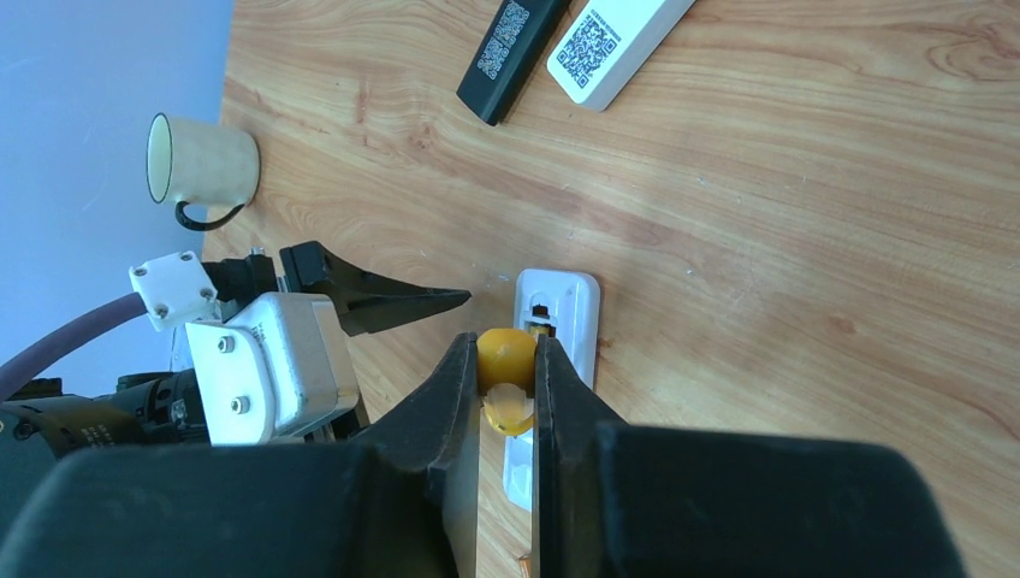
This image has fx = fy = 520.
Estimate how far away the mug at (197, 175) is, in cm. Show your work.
Actual span: about 11.2 cm
Opposite edges: (146, 165), (257, 187)
Span in pixels = sqrt((257 - 146)^2 + (187 - 165)^2) = 113 px
Depth = focal length * actual span / span in pixels = 520 * 11.2 / 113 = 51.5 cm
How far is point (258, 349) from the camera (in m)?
0.157
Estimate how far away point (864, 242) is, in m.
0.189
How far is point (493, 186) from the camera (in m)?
0.317
